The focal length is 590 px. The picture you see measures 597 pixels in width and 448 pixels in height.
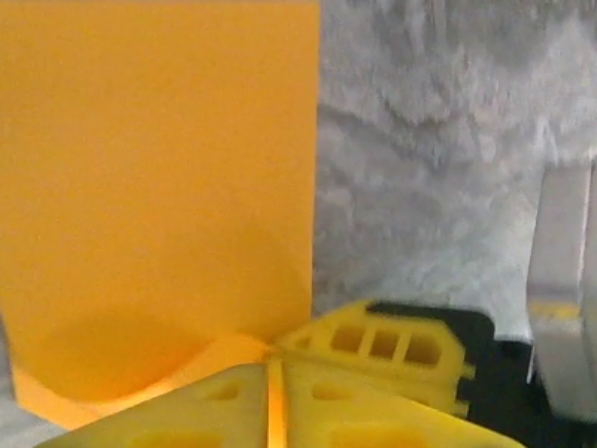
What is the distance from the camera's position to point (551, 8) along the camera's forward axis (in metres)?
0.280

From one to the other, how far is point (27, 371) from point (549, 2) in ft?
0.888

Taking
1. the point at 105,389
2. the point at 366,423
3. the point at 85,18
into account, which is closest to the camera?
the point at 366,423

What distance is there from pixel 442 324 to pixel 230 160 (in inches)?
3.08

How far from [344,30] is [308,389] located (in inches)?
5.69

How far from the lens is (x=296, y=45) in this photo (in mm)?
183

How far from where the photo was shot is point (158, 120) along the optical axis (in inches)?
6.19

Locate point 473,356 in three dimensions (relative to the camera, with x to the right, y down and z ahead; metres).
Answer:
(0.047, 0.035, 0.165)

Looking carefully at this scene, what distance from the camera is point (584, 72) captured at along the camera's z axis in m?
0.312

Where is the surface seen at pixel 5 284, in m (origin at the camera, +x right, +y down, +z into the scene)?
(-0.071, 0.015, 0.139)

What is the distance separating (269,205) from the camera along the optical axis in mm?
189

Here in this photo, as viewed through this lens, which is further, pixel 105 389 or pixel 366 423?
pixel 105 389

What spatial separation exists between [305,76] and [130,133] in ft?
0.209

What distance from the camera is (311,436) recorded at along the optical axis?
0.069 meters

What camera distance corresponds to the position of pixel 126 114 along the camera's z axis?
151 millimetres

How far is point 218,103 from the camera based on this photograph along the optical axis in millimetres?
169

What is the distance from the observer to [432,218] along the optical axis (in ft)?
0.810

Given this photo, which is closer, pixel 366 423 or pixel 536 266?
pixel 366 423

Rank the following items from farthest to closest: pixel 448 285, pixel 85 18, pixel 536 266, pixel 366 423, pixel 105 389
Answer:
pixel 448 285, pixel 105 389, pixel 85 18, pixel 536 266, pixel 366 423

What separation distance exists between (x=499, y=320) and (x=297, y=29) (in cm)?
18.7

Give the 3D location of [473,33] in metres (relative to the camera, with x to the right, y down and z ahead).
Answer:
(0.073, -0.080, 0.243)

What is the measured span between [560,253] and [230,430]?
0.235 feet

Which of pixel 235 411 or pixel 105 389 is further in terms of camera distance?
pixel 105 389
